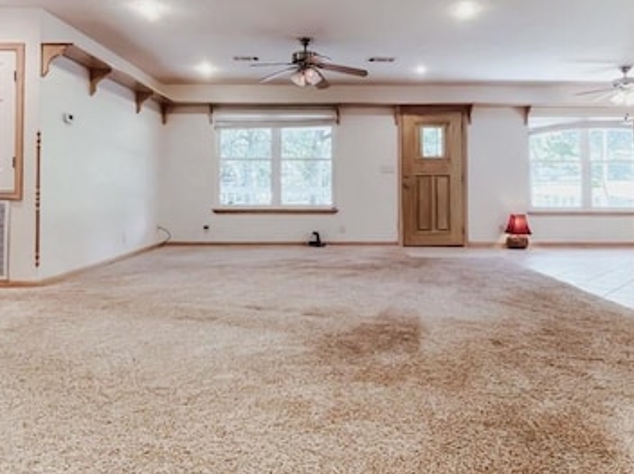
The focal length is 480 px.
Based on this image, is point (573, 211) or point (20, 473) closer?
point (20, 473)

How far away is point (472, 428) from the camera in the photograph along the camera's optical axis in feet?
4.97

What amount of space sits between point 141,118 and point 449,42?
13.7 feet

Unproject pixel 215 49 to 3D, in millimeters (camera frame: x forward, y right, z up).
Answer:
(5459, -1160, 2140)

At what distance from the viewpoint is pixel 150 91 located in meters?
6.43

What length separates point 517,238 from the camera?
717 centimetres

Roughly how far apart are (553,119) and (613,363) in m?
6.33

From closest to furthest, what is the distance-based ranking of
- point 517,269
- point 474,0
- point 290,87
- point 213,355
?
point 213,355 → point 474,0 → point 517,269 → point 290,87

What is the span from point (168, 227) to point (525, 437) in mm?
6789

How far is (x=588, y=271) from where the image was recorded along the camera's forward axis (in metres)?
5.03

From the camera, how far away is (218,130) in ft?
24.7

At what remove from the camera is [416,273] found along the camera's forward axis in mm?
4868

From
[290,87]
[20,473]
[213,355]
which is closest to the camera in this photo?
[20,473]

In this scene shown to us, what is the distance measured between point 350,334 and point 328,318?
0.38 metres

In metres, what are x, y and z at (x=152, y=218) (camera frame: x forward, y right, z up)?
(7.16, -2.45, 0.28)

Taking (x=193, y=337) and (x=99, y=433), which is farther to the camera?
(x=193, y=337)

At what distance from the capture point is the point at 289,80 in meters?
6.25

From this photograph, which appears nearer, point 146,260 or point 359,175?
point 146,260

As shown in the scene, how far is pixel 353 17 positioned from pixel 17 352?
377cm

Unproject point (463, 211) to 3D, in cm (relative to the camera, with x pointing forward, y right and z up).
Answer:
(743, 226, 40)

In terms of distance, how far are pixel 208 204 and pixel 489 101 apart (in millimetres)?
4585

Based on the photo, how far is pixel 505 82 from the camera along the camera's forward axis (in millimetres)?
7081

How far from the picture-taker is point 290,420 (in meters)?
1.57
